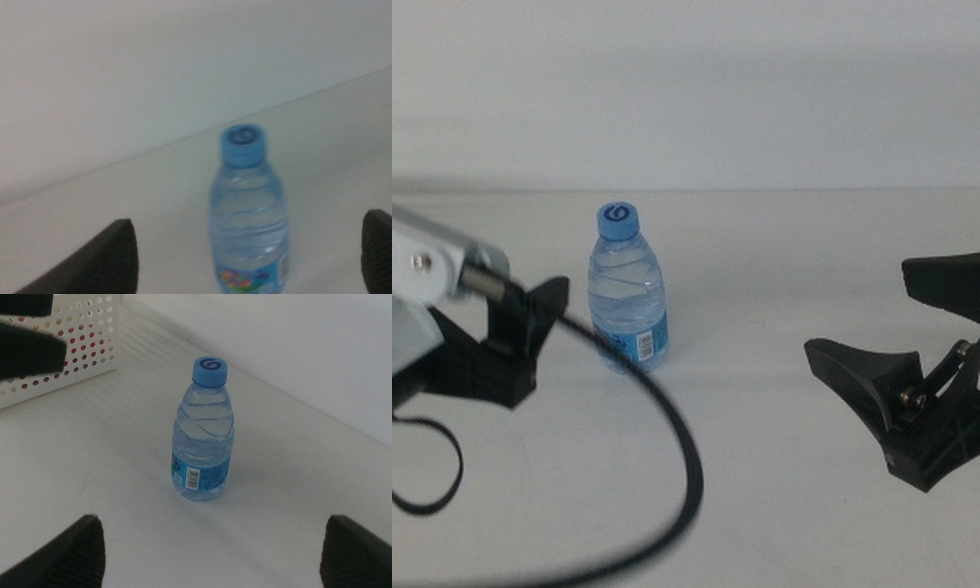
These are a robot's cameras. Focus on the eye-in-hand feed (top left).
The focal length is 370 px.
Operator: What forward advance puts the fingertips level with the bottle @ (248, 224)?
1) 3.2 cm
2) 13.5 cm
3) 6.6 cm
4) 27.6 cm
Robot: 2) 13.5 cm
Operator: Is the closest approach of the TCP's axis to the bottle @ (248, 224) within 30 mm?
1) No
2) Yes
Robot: 1) No
